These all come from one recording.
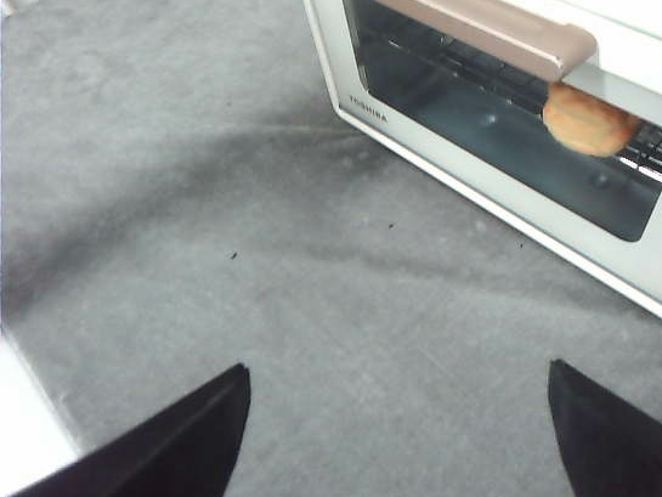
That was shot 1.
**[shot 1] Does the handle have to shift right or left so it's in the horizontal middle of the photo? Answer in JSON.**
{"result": "left"}

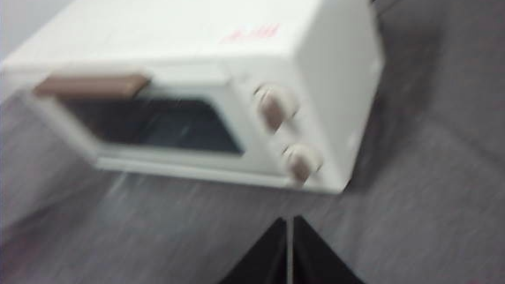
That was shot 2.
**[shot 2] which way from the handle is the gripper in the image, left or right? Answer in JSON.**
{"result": "right"}

